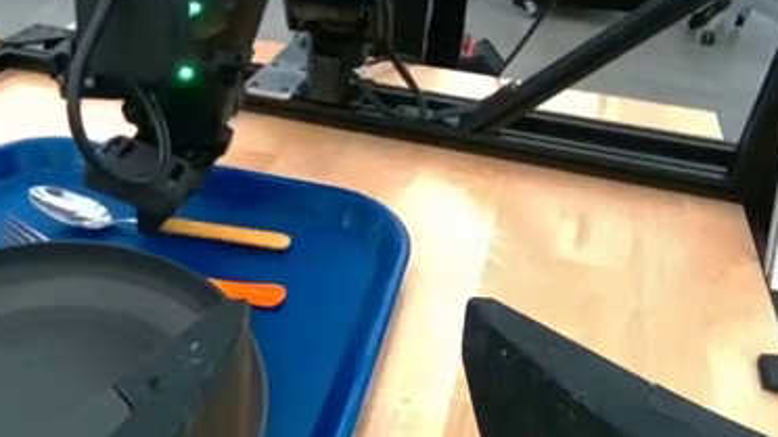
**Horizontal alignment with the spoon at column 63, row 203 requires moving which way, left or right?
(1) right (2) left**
(2) left

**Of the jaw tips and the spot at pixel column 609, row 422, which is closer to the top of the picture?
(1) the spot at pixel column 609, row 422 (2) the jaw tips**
(2) the jaw tips

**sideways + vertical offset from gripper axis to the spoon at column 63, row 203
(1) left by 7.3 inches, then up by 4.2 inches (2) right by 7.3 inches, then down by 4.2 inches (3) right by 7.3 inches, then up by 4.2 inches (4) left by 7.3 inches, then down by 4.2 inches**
(4) left by 7.3 inches, then down by 4.2 inches

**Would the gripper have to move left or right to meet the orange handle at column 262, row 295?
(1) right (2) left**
(2) left

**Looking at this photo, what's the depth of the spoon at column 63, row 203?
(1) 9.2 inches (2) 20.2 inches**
(2) 20.2 inches

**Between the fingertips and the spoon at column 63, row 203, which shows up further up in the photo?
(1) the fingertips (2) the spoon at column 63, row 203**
(2) the spoon at column 63, row 203

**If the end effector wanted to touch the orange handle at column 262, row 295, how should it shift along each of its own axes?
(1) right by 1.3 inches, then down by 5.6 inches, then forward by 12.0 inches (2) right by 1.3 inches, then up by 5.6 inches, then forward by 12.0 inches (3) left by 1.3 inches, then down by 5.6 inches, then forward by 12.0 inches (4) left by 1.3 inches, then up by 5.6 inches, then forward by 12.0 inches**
(3) left by 1.3 inches, then down by 5.6 inches, then forward by 12.0 inches

